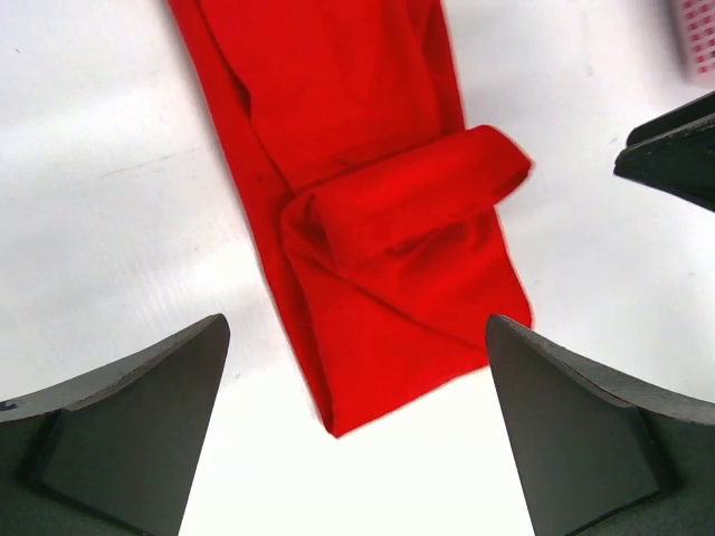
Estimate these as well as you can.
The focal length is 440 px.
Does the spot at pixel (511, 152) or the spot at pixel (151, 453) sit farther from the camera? the spot at pixel (511, 152)
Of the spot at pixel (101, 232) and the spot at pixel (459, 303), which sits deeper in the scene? the spot at pixel (459, 303)
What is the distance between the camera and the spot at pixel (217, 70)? approximately 25.7 cm
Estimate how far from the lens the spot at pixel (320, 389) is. approximately 30.2 cm
